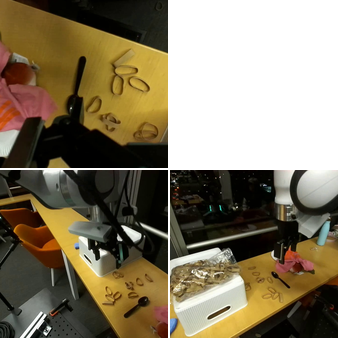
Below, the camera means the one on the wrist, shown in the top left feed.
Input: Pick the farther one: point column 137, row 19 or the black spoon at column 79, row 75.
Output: point column 137, row 19
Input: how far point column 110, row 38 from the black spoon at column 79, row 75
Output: 118 mm
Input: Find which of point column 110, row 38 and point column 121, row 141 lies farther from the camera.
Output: point column 121, row 141
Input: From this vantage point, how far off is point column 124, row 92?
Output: 440 mm
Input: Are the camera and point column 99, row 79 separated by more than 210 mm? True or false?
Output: true
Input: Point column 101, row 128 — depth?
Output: 486 mm
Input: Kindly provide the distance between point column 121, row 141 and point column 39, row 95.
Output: 248 mm
